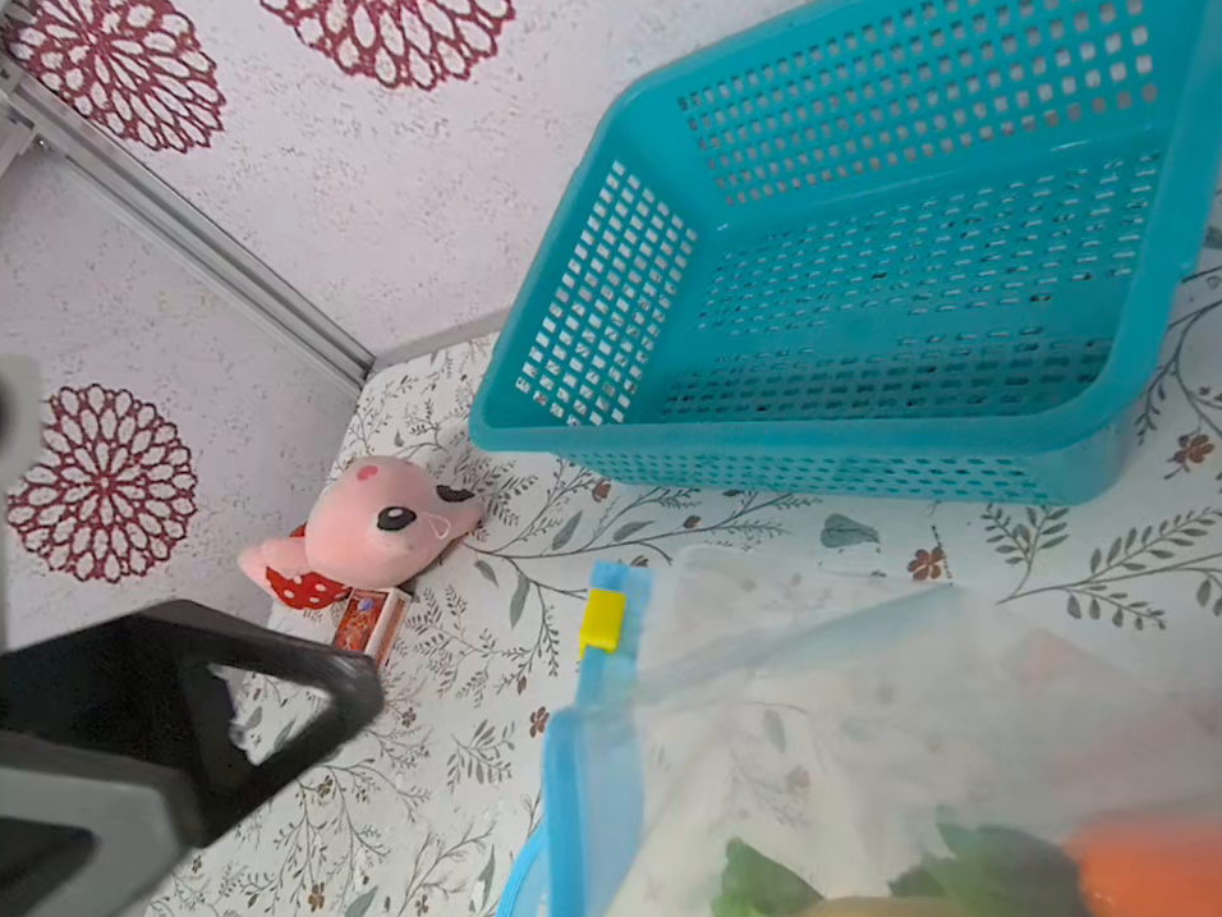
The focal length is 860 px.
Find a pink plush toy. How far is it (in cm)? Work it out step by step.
Position in the image: (385, 522)
Edges: (325, 492), (401, 584)
Apparent span = √((401 − 325)² + (584 − 492)²) = 119 px
True span ≈ 8.3 cm
Distance from the camera = focal length × true span ÷ apparent span = 860 × 8.3 ÷ 119 = 60.0 cm
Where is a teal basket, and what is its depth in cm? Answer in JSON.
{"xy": [862, 261], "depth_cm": 50.3}
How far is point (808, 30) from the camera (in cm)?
46.2
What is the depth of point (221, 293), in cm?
87.8
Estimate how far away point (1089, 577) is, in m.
0.35
